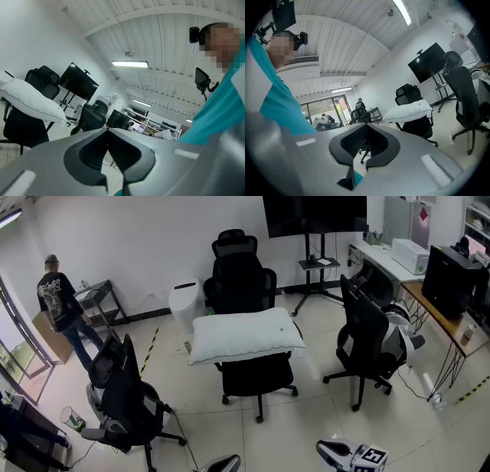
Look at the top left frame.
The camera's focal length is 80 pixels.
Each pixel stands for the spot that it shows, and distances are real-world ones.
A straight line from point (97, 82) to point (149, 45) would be 7.2 ft long.
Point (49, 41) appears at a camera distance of 3.5 ft.
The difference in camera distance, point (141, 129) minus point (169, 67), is 6.4 ft.
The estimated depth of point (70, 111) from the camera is 7.1 ft.
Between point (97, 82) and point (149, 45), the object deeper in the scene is point (97, 82).
